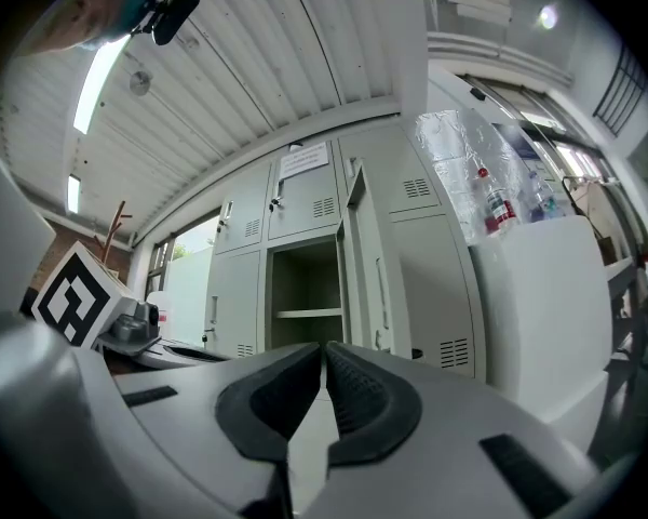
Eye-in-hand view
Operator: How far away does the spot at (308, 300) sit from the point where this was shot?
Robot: 33.1 inches
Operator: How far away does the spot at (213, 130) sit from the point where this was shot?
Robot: 48.9 inches
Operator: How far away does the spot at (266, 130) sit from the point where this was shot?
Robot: 55.1 inches
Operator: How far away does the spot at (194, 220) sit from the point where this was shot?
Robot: 85.8 inches
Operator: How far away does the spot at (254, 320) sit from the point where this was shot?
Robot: 18.5 inches
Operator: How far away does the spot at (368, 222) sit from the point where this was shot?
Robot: 10.1 inches
